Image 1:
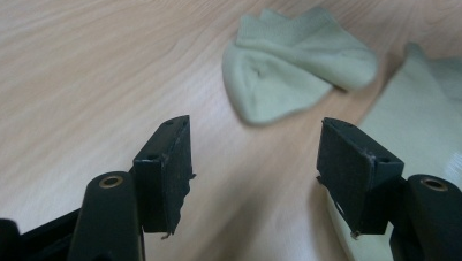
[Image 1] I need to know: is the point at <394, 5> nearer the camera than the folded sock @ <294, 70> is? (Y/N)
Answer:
N
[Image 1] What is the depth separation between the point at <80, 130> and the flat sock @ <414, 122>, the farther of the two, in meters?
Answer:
0.023 metres
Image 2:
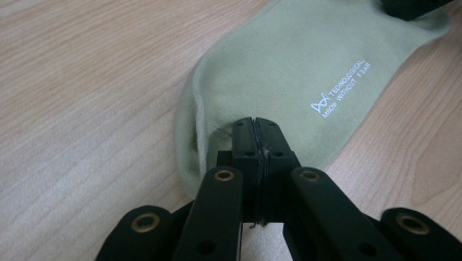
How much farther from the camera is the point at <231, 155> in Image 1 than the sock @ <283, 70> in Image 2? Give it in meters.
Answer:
0.031 metres
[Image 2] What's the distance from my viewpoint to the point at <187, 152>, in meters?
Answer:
0.095 metres
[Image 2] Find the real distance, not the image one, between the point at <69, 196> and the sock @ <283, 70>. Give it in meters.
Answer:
0.110 metres
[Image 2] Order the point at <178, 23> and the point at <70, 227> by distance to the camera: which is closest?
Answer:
the point at <70, 227>
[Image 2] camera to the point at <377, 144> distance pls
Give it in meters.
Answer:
0.127 metres
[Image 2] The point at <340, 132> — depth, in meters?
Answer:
0.107 metres
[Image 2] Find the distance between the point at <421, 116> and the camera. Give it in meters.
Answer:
0.137 metres
